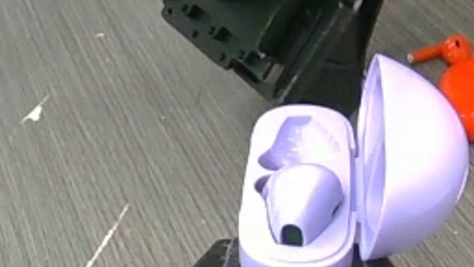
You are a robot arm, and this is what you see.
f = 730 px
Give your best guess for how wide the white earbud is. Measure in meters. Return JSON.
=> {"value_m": 0.014}
